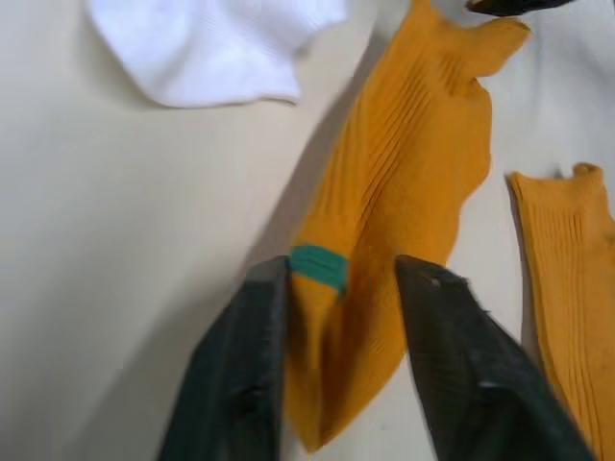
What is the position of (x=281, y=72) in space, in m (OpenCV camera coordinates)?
(-0.012, -0.067, 0.160)

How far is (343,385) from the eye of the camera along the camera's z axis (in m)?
0.095

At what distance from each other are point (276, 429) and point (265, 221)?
8.6cm

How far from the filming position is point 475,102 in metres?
0.179

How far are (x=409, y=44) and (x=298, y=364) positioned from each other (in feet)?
0.491

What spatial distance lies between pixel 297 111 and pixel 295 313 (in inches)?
4.39

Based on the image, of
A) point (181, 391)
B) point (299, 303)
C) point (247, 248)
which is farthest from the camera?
point (247, 248)

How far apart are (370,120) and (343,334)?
83 mm

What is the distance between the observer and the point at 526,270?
0.193 metres

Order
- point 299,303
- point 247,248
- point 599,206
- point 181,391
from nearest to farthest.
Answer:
1. point 181,391
2. point 299,303
3. point 247,248
4. point 599,206

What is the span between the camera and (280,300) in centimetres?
7.4

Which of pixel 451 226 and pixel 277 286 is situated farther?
pixel 451 226

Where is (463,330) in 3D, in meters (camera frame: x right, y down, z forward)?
(0.027, 0.018, 0.067)

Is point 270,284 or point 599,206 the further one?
point 599,206

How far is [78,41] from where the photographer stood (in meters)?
0.137

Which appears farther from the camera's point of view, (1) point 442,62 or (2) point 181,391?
(1) point 442,62

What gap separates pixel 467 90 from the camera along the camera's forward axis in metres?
0.180

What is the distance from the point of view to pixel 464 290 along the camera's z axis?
77mm

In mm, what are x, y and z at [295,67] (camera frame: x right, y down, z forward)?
(-7, -79, 184)

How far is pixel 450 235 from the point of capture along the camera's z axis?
0.491ft

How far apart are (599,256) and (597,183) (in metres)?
0.049

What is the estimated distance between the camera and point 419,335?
0.079 meters
